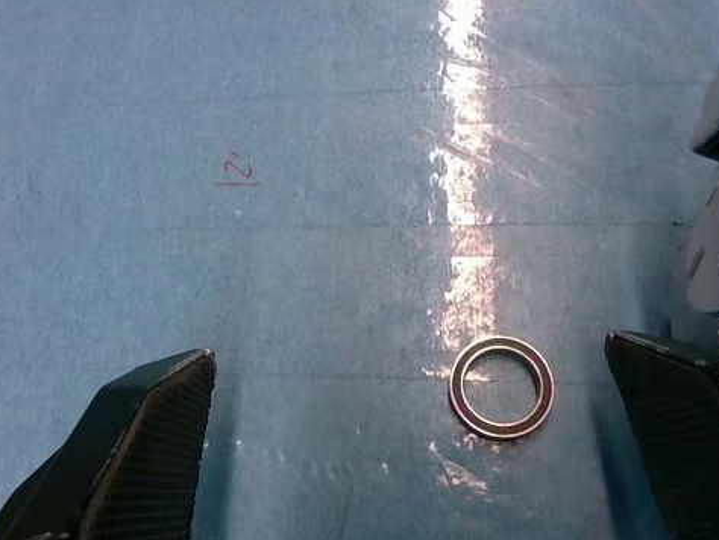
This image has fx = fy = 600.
Input: Report the depth value at the spot at pixel (190, 446). Give it in millimetres. Return JSON.
Output: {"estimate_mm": 91}
Input: How much farther into the scene does the spot at pixel (229, 188) lie than the spot at pixel (643, 392)? Give it in millimetres. Return JSON.
Output: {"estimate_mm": 58}
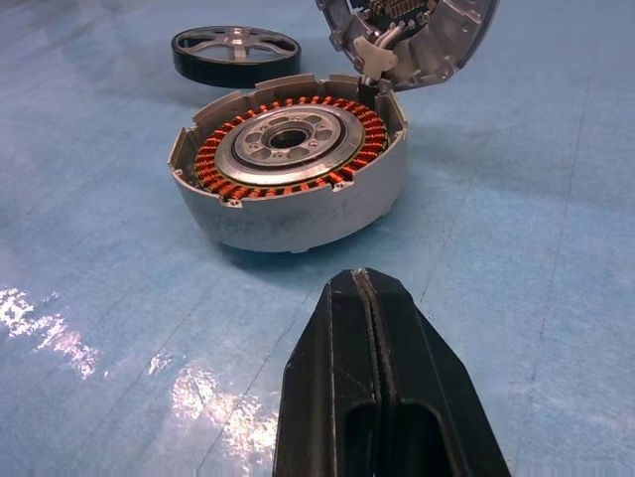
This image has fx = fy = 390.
Input: Report the depth value at the housing at (290, 174). Give it in millimetres. Return JSON.
Output: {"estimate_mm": 147}
Input: How much farther into the scene does the rotor at (236, 52) lie than the lid at (412, 45)? Give it in millimetres. Return JSON.
Output: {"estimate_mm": 110}
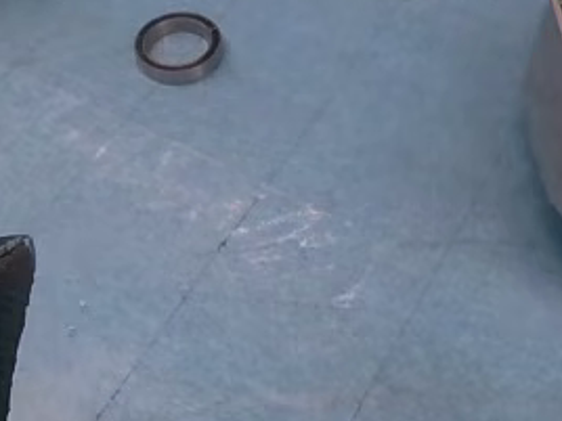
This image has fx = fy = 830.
Input: Report the depth value at the spot at pixel (458, 273). Give it in millimetres. Return JSON.
Output: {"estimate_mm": 179}
Input: How much farther into the scene does the spot at pixel (214, 19) lie than the spot at pixel (235, 405)? Give it in millimetres. Return JSON.
Output: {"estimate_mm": 59}
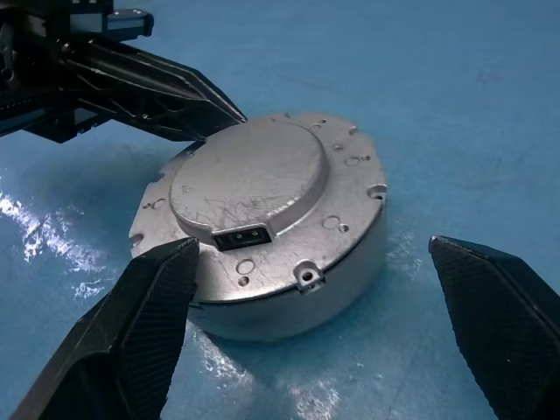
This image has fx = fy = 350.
Input: Report the depth value at the lid at (255, 179). Give it in millimetres. Return JSON.
Output: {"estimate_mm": 115}
Input: How much farther into the scene does the spot at pixel (69, 66) lie than the motor housing at (289, 298)? Give it in millimetres. Return JSON.
Output: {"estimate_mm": 34}
